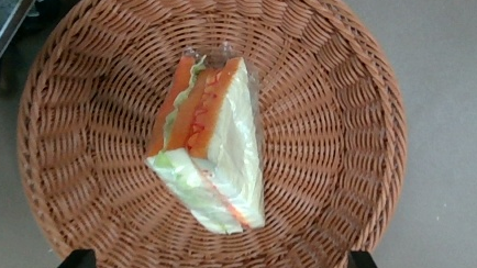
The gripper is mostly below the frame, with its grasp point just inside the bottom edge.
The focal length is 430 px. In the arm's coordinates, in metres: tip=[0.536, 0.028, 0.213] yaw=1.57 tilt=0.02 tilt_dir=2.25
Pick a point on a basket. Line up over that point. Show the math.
Basket: pixel (319, 71)
Going straight down, the gripper lands at: (233, 179)
Error right in the picture ≈ 0.069 m
Error up in the picture ≈ 0.063 m
Picture right, in the arm's axes = (cos(yaw), sin(yaw)) = (cos(1.57), sin(1.57)) = (0.001, 1.000)
Picture up, in the arm's axes = (-sin(yaw), cos(yaw)) = (-1.000, 0.001)
Move = error right * picture right + error up * picture up = 0.069 * (0.001, 1.000) + 0.063 * (-1.000, 0.001) = (-0.063, 0.069) m
Goal = tip + move = (0.536, 0.028) + (-0.063, 0.069) = (0.473, 0.097) m
Length of the move = sqrt((-0.063)^2 + 0.069^2) = 0.093 m
Already lined up (within 0.02 m)? 0.093 >= 0.02, so no
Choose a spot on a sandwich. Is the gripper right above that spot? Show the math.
Sandwich: pixel (211, 147)
Going straight down, the gripper lands at: (233, 179)
Error right in the picture ≈ -0.011 m
Error up in the picture ≈ 0.026 m
Picture right, in the arm's axes = (cos(yaw), sin(yaw)) = (cos(1.57), sin(1.57)) = (0.001, 1.000)
Picture up, in the arm's axes = (-sin(yaw), cos(yaw)) = (-1.000, 0.001)
Move = error right * picture right + error up * picture up = -0.011 * (0.001, 1.000) + 0.026 * (-1.000, 0.001) = (-0.026, -0.011) m
Goal = tip + move = (0.536, 0.028) + (-0.026, -0.011) = (0.510, 0.017) m
Length of the move = sqrt((-0.026)^2 + (-0.011)^2) = 0.028 m
Lined up (within 0.02 m)? 0.028 >= 0.02, so no
